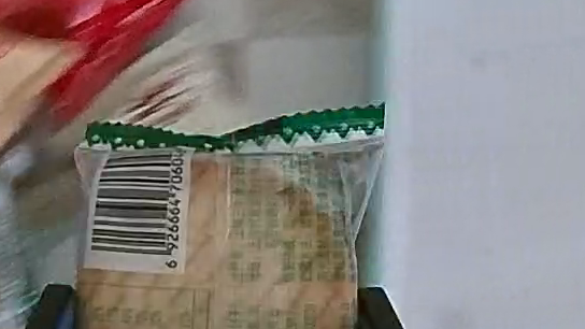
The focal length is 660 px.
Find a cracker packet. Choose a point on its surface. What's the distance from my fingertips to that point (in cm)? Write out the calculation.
Where the fingertips would meet: pixel (212, 309), depth ≈ 12.9 cm
Cracker packet: pixel (215, 283), depth ≈ 11.0 cm
Forward = object depth − fingertip depth = 11.0 − 12.9 = -1.9 cm
Right of the fingertips ≈ 0.0 cm
Down from the fingertips ≈ -1.0 cm
Total distance = √(forward² + right² + down²) = √((-1.9)² + 0.0² + (-1.0)²) = 2.1 cm
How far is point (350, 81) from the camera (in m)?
0.232
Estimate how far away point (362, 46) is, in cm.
23.8
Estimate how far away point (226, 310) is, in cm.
10.8
